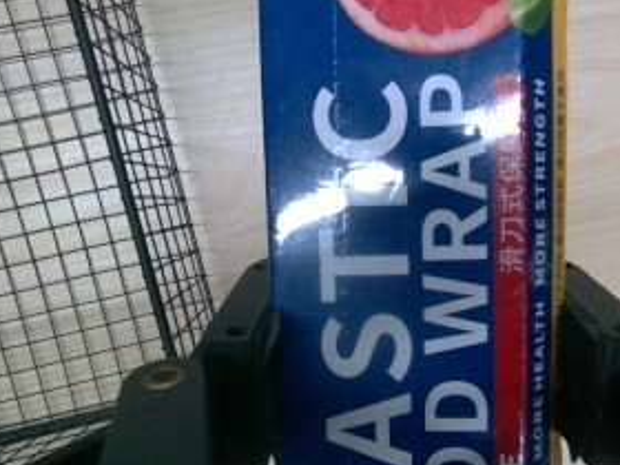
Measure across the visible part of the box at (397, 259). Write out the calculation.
Real size ≈ 4.9 cm
Endpoints: (271, 259), (563, 259)
Size in the image = 563 − 271 = 292 px
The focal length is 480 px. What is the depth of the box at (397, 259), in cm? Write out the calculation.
Distance from the camera = focal length × real size ÷ size in the image = 480 × 4.9 ÷ 292 = 8.1 cm
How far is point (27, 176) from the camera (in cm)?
22.5
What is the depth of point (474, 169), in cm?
7.6
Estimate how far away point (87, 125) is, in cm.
22.4
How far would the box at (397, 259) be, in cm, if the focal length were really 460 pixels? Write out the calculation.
Distance from the camera = focal length × real size ÷ size in the image = 460 × 4.9 ÷ 292 = 7.7 cm
